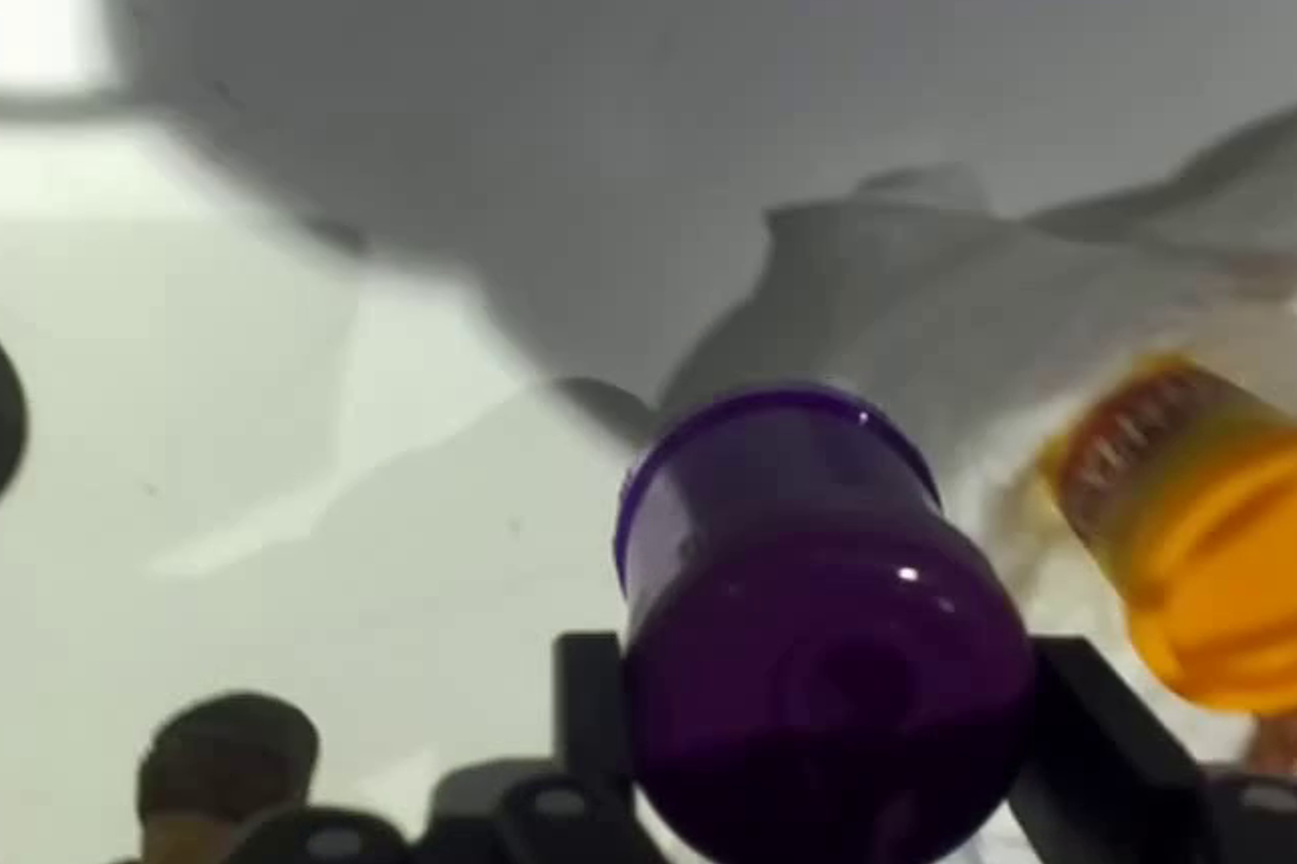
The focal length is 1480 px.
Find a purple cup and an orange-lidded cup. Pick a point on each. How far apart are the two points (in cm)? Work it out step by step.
Purple cup: pixel (824, 633), depth ≈ 15.3 cm
Orange-lidded cup: pixel (1253, 518), depth ≈ 23.0 cm
Difference across the image ≈ 8.1 cm
Depth difference = 23.0 − 15.3 = 7.7 cm
Straight-line distance = √(difference across the image² + depth difference²) = √(8.1² + 7.7²) = 11.2 cm
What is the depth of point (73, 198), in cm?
23.8
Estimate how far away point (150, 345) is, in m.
0.252
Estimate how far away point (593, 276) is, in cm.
25.6
